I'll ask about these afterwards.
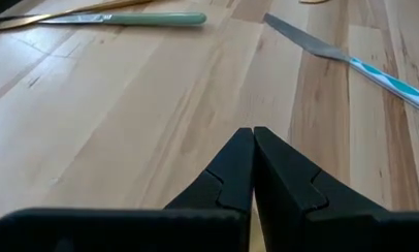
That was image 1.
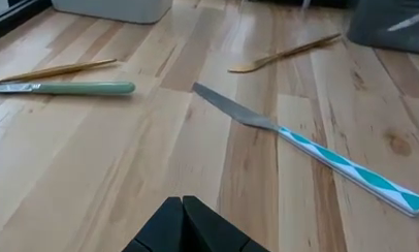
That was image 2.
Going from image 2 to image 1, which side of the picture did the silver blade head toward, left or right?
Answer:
right
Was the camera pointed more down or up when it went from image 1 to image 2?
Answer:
up
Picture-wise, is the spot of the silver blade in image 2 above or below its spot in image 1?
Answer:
below
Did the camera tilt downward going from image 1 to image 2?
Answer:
no
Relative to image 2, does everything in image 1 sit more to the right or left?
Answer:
right
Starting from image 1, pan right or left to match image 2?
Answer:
right
